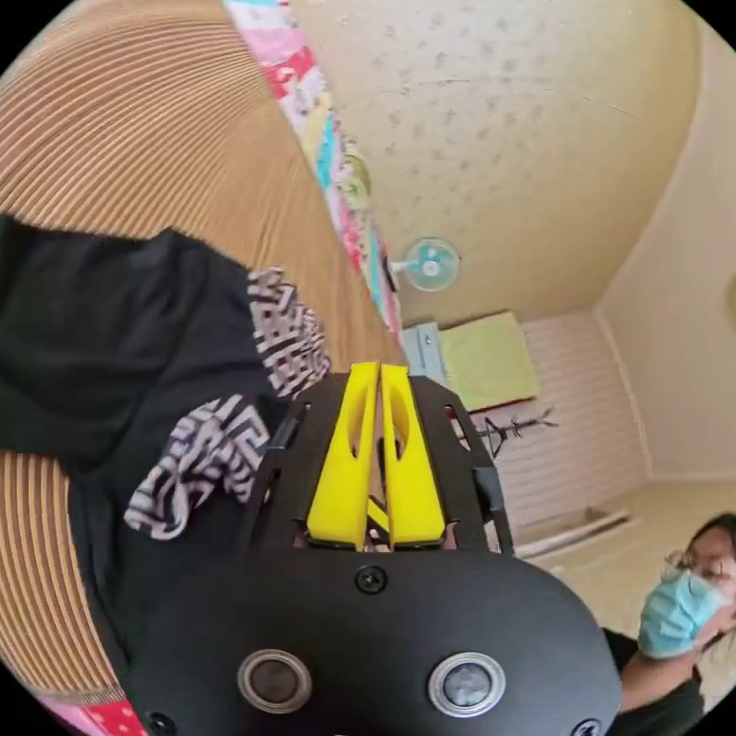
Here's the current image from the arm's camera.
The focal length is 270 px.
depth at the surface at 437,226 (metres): 1.88
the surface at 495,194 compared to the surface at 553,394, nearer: surface at 495,194
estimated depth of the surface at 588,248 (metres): 1.94
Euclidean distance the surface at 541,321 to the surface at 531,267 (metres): 1.09
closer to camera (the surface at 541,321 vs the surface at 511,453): surface at 511,453
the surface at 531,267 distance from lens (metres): 2.26
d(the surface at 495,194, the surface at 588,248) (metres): 1.28
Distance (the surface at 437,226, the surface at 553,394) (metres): 2.32
